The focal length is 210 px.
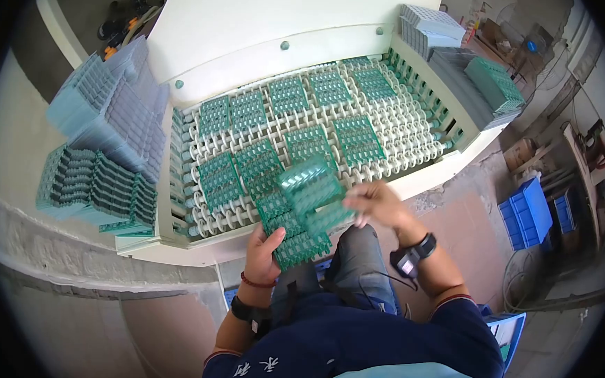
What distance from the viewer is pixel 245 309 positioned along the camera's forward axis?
0.326 meters

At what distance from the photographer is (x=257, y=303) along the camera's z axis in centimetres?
34.2

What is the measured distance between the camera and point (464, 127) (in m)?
0.391

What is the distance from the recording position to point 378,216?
326 millimetres

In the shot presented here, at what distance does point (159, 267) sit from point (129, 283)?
21.4cm

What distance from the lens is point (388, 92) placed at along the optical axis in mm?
509

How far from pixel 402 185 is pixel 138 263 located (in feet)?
3.591

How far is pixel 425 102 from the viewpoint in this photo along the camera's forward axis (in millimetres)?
505

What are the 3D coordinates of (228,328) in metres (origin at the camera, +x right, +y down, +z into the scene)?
(-0.142, 0.266, 0.323)

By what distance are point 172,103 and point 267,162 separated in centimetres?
35.2

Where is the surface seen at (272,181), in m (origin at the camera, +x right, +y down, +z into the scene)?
(-0.062, -0.016, 0.439)

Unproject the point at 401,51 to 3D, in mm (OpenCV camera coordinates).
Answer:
(301, -415, 495)

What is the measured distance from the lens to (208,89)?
51.3 cm

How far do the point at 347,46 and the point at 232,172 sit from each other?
48.8 centimetres

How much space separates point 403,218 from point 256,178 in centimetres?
29.7

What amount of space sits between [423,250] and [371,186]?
0.147 meters

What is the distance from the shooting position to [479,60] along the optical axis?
0.898 feet

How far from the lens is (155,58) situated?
14.62 inches
